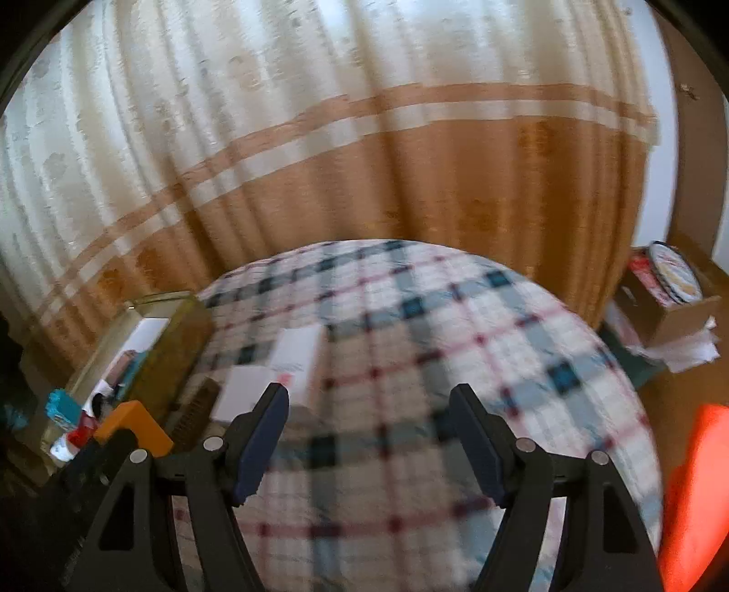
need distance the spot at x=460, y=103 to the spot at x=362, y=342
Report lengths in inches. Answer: approx. 16.1 inches
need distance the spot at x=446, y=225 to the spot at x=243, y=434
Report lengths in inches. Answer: approx. 17.3 inches
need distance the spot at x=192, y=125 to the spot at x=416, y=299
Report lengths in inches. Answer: approx. 16.0 inches
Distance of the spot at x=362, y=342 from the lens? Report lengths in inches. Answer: approx. 9.0 inches
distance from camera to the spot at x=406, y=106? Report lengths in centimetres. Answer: approx. 29.5 centimetres
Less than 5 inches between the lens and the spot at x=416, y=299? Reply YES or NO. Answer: NO
